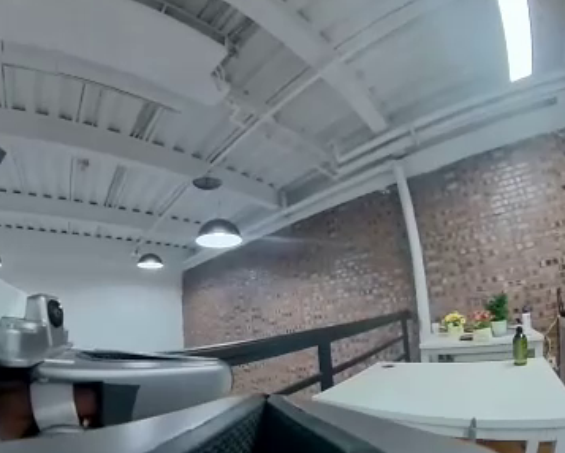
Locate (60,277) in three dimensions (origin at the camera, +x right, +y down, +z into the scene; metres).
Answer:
(-3.576, 0.646, 2.923)

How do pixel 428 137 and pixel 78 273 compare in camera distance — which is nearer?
pixel 428 137

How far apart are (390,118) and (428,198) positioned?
0.786m

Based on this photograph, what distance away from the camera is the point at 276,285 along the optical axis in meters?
2.659

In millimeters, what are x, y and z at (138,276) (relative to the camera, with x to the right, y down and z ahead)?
(-2586, 806, 3799)

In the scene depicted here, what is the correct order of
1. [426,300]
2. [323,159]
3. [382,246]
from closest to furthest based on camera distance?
[426,300] < [382,246] < [323,159]

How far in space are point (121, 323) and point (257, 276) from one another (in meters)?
2.648

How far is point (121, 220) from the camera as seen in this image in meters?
2.935

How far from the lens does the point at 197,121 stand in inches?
84.04

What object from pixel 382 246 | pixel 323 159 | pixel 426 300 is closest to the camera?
pixel 426 300

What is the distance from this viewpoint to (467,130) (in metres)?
1.494

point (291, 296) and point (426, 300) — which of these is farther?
point (291, 296)

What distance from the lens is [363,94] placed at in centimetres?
176.1

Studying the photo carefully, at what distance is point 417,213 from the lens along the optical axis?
1701 mm

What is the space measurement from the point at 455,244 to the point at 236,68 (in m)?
2.033

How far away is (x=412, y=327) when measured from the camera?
1549mm

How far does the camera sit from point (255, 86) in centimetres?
194.3

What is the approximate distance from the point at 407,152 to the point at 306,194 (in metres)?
1.092

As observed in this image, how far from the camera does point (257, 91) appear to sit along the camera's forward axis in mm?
1989

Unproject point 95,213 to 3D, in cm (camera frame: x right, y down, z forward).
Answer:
(-246.6, -28.9, 272.5)

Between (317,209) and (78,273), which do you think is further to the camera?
(78,273)

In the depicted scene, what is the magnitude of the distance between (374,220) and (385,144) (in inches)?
25.44

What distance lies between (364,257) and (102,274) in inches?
159.46
